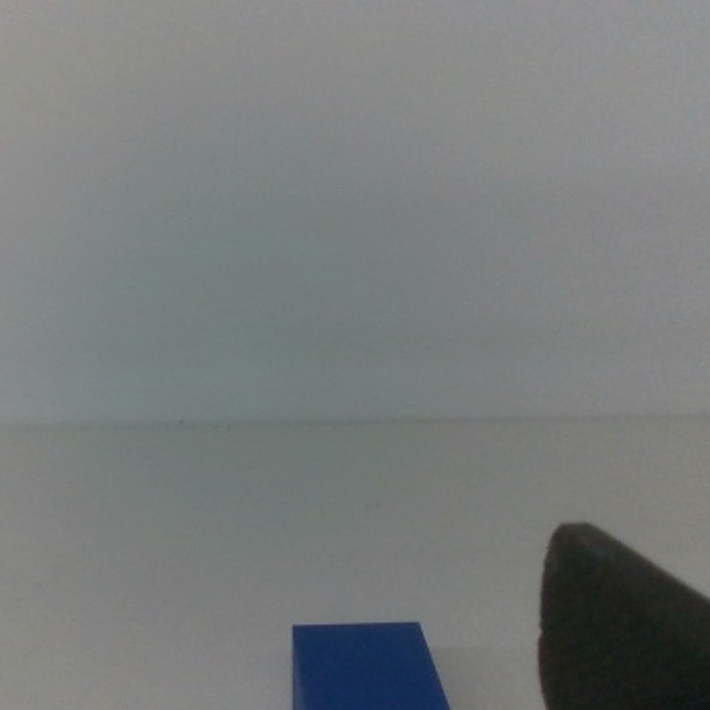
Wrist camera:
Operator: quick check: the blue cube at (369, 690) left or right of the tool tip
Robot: right
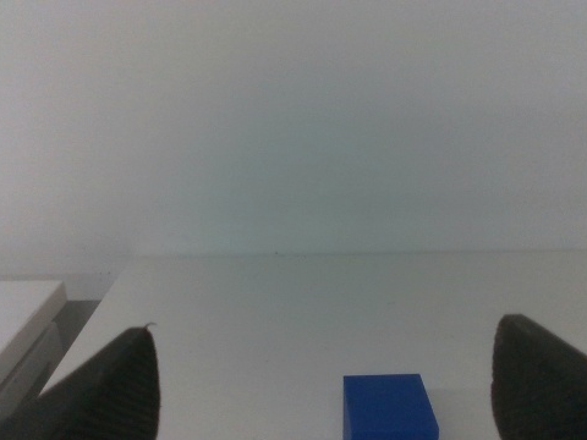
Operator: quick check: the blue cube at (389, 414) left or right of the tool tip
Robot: right
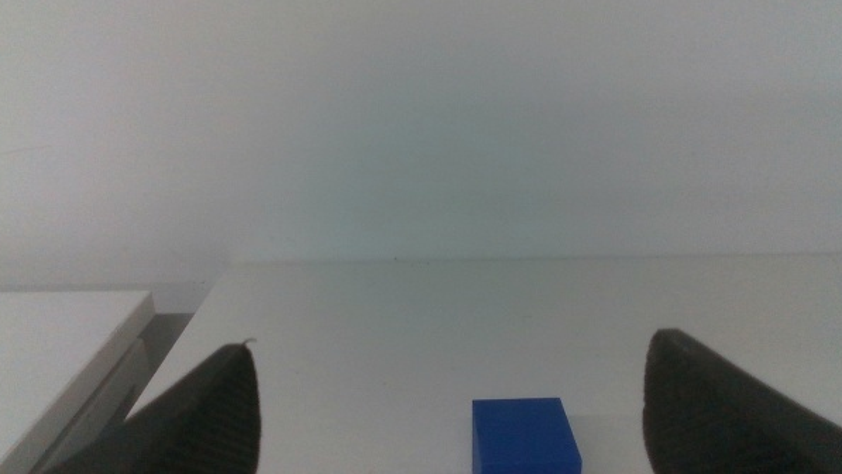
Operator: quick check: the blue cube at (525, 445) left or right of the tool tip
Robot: right
